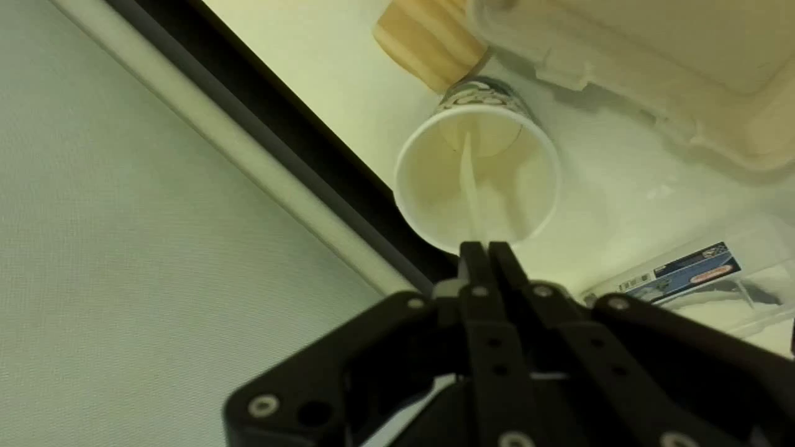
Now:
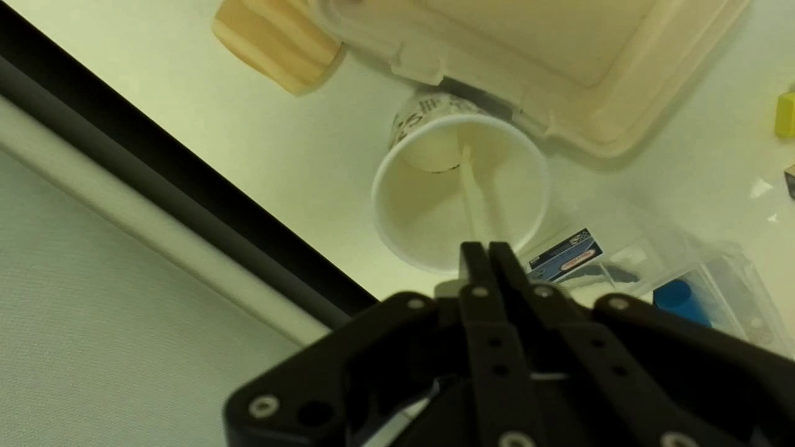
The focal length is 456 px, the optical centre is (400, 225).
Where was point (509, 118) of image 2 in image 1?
[651, 125]
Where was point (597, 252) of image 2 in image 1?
[735, 268]
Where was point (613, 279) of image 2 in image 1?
[752, 298]
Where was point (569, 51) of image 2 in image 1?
[727, 58]
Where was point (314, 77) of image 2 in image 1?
[457, 77]
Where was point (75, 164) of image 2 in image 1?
[248, 145]
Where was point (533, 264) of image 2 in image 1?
[657, 273]
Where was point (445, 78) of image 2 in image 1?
[588, 84]
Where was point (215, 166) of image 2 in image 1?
[360, 154]
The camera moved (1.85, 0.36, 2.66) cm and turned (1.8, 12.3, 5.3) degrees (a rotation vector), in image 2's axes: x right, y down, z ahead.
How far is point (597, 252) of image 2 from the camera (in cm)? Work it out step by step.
Same point in image 1: (735, 268)
Lens distortion: small
Without the rotation = (735, 268) rotated by (-1.8, -12.3, -5.3) degrees = (606, 253)
Parallax in x = 606 − 597 = 9 px, too small to triangulate
Depth ≈ 32.6 cm
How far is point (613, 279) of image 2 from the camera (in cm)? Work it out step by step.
Same point in image 1: (752, 298)
Lens distortion: small
Without the rotation = (752, 298) rotated by (-1.8, -12.3, -5.3) degrees = (622, 278)
Parallax in x = 622 − 613 = 9 px, too small to triangulate
Depth ≈ 39.2 cm
